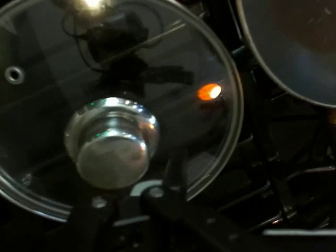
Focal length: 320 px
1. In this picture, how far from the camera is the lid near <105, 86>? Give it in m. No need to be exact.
0.24 meters.
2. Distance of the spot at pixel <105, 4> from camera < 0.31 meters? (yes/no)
Yes.
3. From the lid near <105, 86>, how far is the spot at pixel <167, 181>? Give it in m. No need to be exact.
0.13 meters.
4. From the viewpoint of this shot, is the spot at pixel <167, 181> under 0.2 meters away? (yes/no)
Yes.
